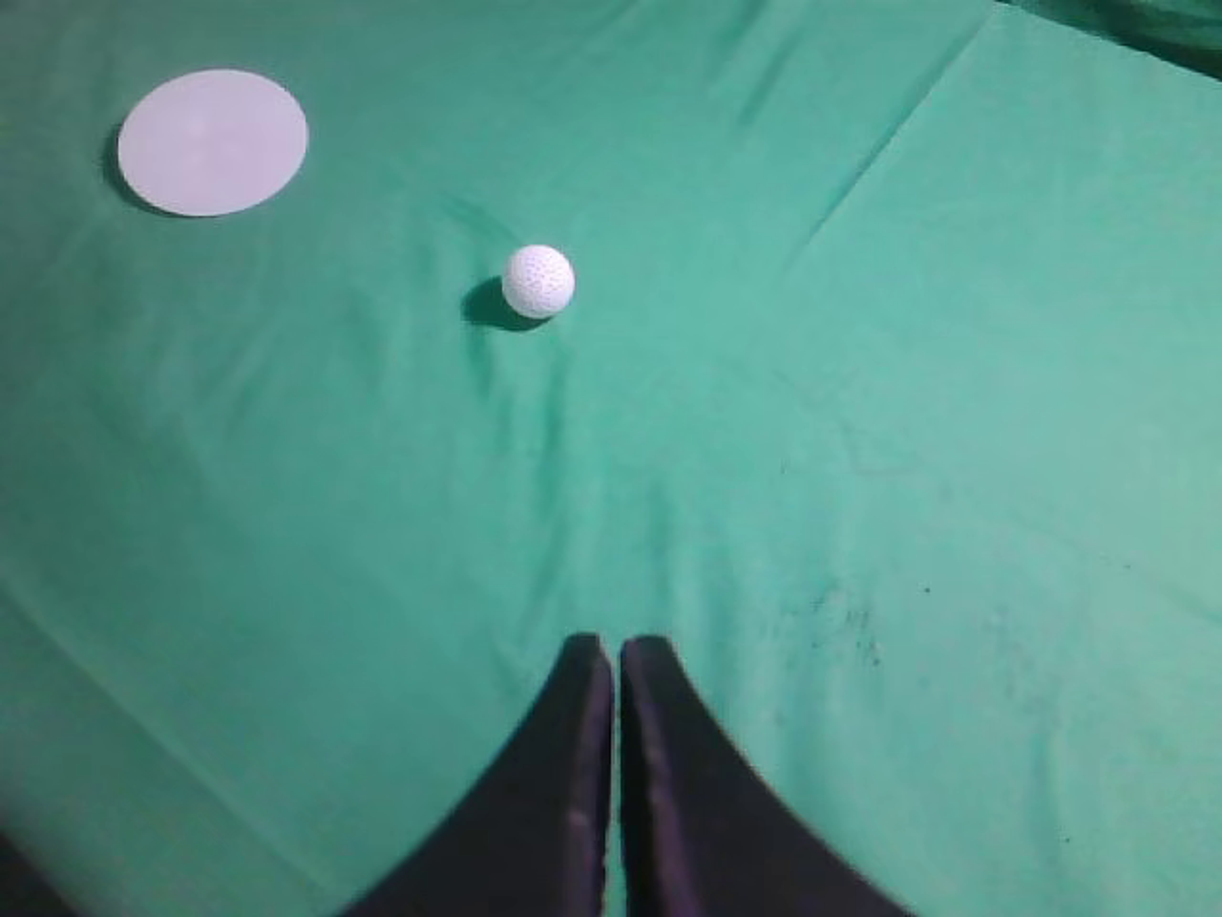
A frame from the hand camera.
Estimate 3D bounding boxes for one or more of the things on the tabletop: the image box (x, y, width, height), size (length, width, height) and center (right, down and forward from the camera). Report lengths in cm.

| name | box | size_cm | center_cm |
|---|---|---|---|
| white golf ball | [502, 245, 73, 74] | [3.7, 3.4, 3.7] | [-4.0, -9.5, 52.3] |

